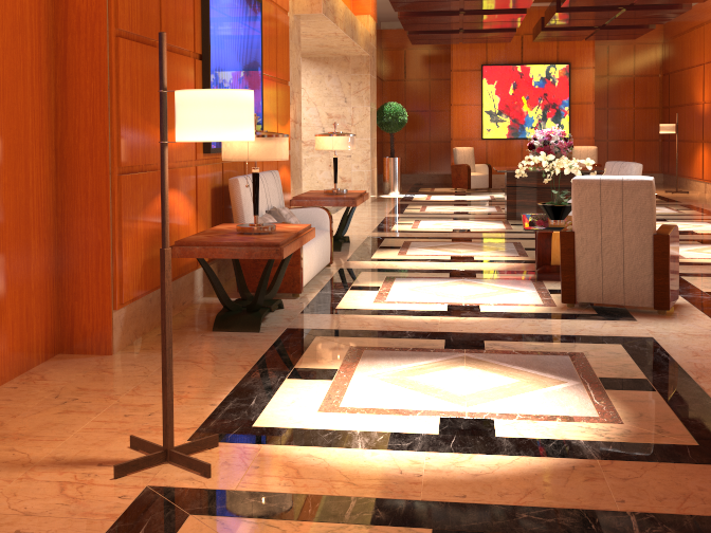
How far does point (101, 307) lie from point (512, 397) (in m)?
2.39

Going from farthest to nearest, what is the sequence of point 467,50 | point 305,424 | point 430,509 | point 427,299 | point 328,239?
point 467,50
point 328,239
point 427,299
point 305,424
point 430,509

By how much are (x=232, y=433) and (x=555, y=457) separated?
4.36 ft

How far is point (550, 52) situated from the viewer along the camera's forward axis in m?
21.3

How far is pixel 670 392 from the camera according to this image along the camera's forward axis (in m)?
4.71

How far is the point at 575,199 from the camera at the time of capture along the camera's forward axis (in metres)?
6.67

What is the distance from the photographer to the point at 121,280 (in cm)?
545

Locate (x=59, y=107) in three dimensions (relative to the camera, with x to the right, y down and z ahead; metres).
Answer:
(-1.70, -0.91, 5.27)

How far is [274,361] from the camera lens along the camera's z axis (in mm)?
5310

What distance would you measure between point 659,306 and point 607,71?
711 inches

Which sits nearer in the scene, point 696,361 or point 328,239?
point 696,361

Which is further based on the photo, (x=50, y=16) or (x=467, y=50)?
(x=467, y=50)

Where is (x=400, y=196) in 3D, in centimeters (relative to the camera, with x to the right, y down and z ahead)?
(92, -145, 1930)

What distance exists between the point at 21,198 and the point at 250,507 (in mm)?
2474

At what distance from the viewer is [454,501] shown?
3335 millimetres

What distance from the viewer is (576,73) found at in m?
21.3

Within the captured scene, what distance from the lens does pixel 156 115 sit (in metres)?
5.95

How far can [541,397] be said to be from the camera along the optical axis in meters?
4.62

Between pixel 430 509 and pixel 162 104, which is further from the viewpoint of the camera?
pixel 162 104

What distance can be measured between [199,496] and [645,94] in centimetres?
2203

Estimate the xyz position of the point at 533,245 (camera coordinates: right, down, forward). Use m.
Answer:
(2.00, -0.24, 10.69)

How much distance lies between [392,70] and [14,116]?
19792 millimetres

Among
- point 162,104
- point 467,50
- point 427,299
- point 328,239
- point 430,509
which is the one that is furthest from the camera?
point 467,50
